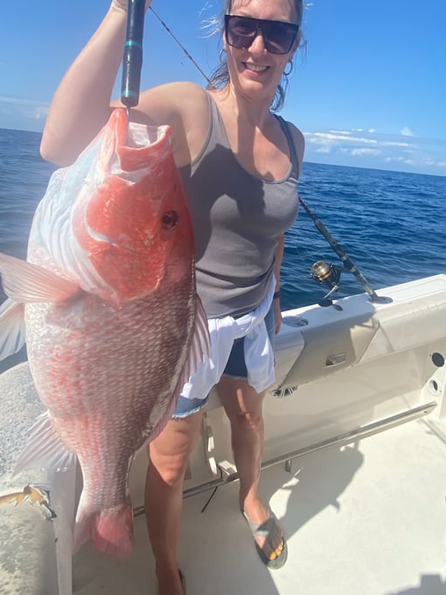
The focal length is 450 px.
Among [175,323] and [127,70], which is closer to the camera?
[127,70]

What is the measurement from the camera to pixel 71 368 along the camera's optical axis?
1203mm

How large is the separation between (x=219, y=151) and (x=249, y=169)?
0.14 metres

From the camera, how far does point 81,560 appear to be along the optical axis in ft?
7.92

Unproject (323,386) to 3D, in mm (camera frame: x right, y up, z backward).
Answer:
(681, -588, -3109)

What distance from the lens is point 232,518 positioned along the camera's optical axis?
274cm

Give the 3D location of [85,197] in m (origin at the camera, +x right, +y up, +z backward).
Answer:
(-0.35, 0.25, -1.12)

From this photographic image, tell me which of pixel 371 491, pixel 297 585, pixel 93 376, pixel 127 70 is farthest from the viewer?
pixel 371 491

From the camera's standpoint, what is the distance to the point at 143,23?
3.36ft

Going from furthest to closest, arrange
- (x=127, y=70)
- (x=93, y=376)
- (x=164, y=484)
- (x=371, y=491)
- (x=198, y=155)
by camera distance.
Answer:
1. (x=371, y=491)
2. (x=164, y=484)
3. (x=198, y=155)
4. (x=93, y=376)
5. (x=127, y=70)

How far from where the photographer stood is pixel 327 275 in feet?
10.2

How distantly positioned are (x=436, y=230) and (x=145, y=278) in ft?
51.5

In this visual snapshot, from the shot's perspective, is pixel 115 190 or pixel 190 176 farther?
pixel 190 176

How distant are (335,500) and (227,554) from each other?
29.7 inches

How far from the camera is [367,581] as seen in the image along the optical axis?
97.3 inches

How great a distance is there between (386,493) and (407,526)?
0.76 ft

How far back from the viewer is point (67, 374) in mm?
1209

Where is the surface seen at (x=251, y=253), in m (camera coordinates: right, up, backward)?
(0.11, 0.17, -1.67)

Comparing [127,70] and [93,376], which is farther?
[93,376]

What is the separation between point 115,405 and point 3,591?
19.2 inches

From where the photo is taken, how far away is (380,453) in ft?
10.6

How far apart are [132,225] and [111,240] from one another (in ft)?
0.21

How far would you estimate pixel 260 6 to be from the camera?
1.48 m
